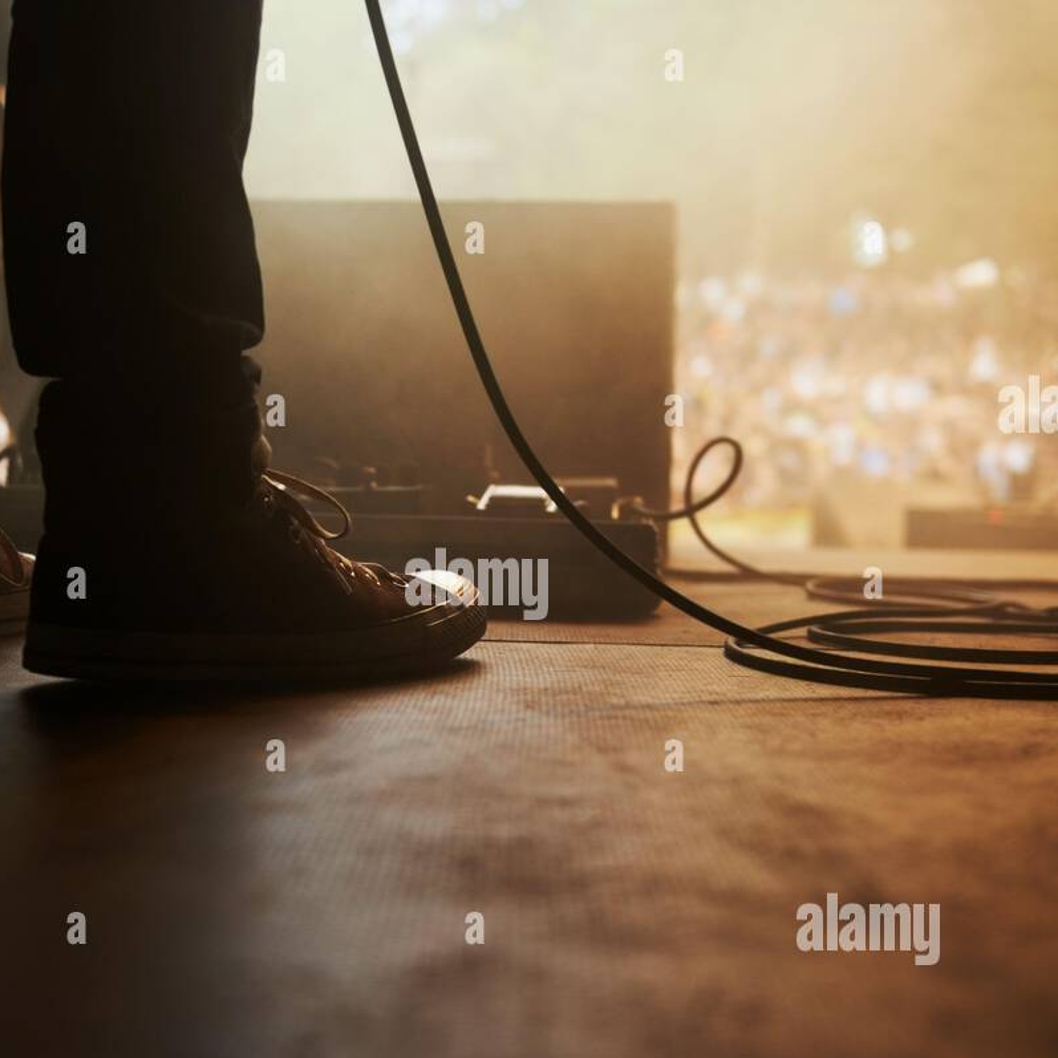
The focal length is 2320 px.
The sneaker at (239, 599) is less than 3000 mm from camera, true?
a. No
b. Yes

b

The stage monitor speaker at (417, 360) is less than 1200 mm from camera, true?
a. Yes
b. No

b

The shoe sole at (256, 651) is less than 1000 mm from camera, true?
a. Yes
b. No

b

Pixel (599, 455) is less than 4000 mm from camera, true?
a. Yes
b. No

a

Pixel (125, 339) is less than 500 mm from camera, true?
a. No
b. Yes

a

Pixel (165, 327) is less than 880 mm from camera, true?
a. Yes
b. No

b

